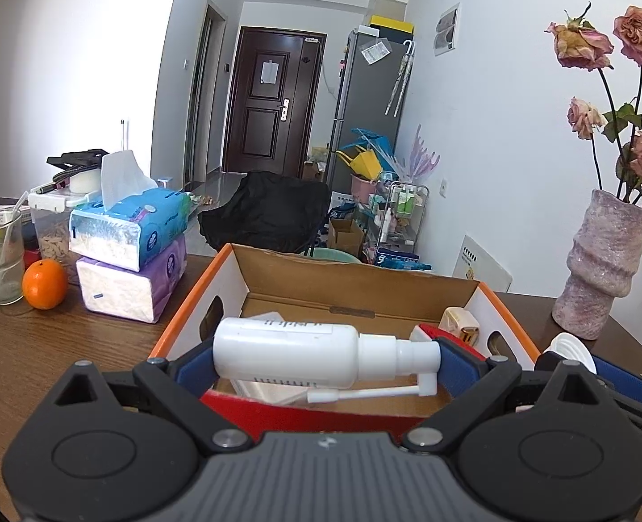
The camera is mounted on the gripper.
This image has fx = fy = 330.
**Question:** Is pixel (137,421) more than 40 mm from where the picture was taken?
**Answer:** Yes.

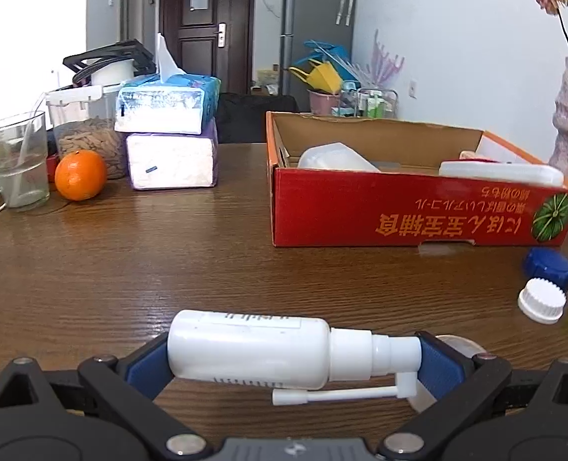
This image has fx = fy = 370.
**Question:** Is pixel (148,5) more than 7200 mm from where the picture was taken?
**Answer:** No.

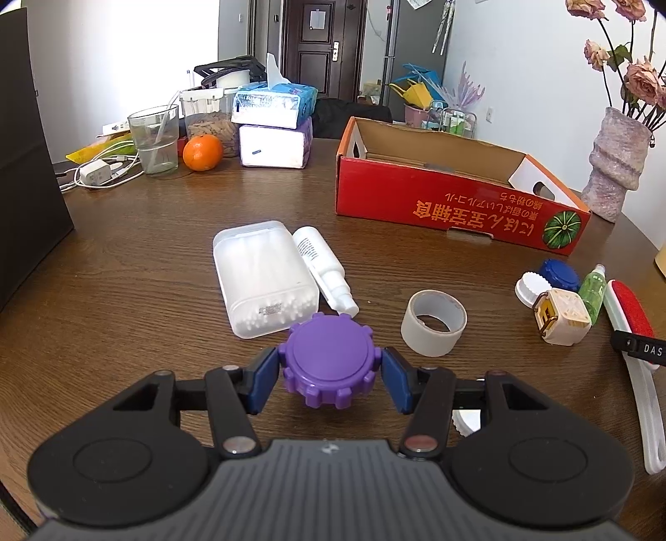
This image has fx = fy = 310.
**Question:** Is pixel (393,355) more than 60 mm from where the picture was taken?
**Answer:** Yes.

